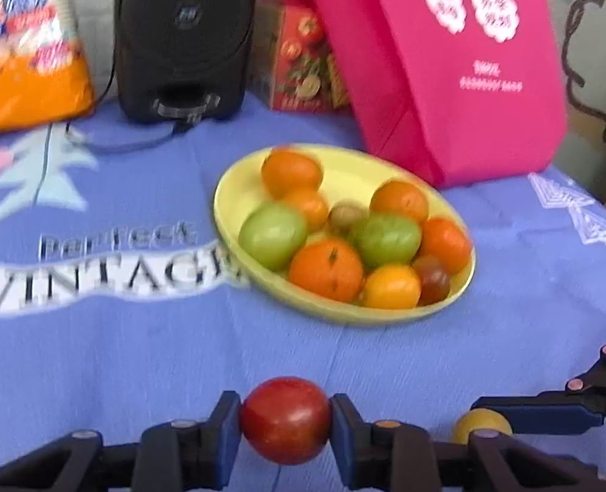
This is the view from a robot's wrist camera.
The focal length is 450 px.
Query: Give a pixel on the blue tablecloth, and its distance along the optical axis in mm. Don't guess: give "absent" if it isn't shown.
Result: (85, 378), 185 millimetres
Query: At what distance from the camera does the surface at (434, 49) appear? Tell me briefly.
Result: About 370 millimetres.
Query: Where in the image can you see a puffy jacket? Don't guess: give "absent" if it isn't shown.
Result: absent
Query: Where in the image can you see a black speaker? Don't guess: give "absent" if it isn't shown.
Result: (185, 9)
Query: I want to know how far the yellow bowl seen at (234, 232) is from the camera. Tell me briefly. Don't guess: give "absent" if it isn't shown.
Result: It's about 275 millimetres away.
